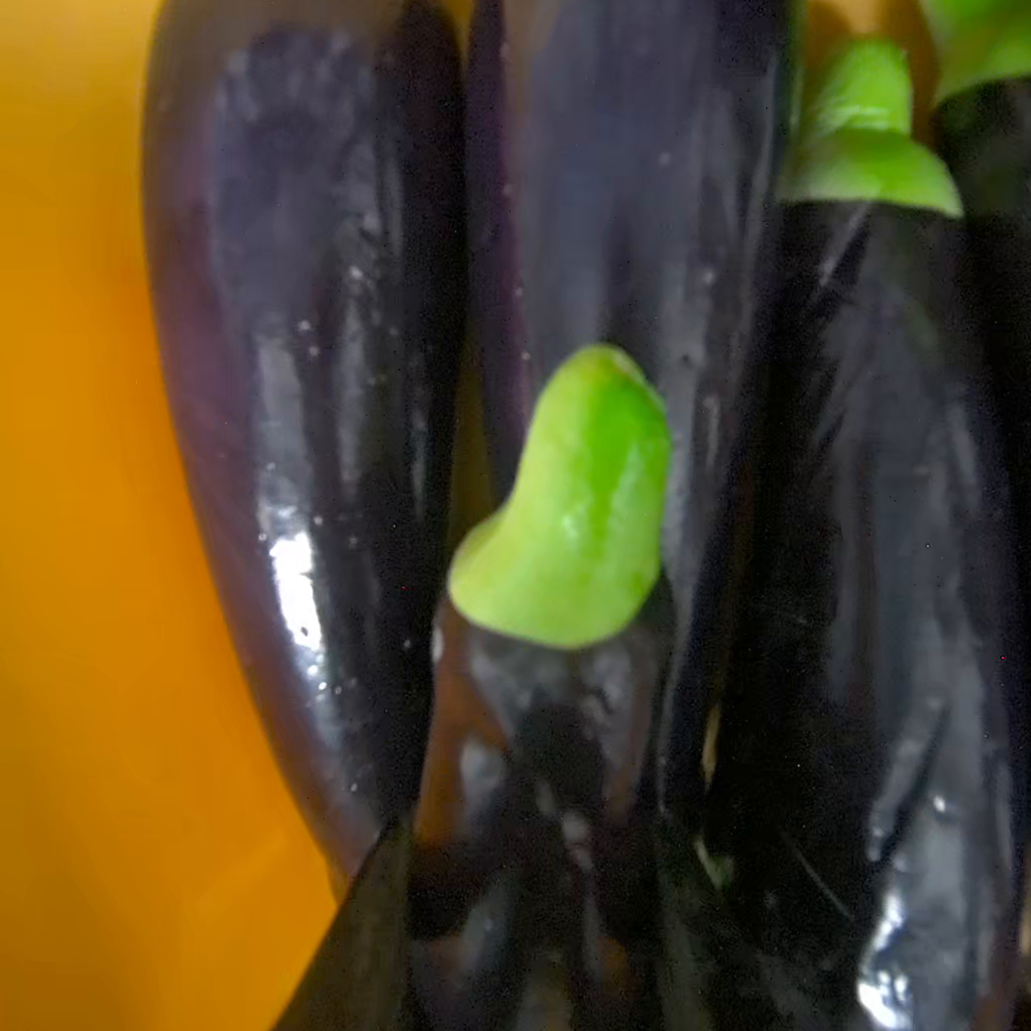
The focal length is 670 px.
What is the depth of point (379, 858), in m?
0.08
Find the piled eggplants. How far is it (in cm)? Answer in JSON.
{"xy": [301, 322], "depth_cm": 7.8}
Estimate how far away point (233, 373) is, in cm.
7.9
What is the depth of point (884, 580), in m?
0.07
